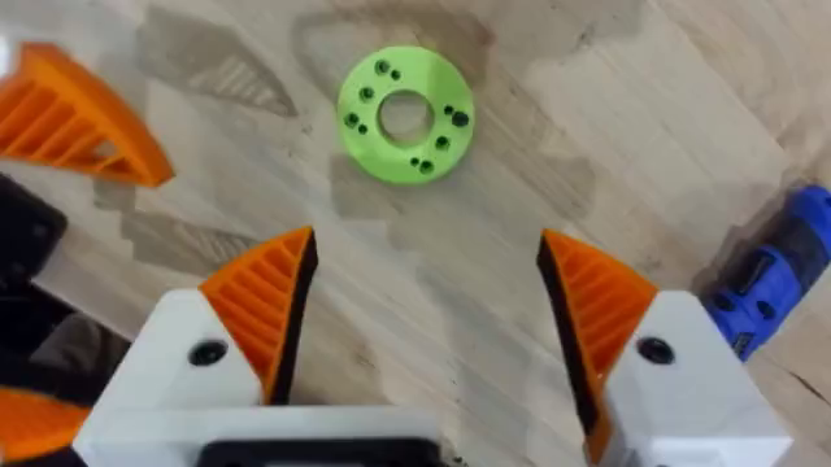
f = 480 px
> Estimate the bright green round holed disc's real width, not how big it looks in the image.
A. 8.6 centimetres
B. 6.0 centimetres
A. 8.6 centimetres
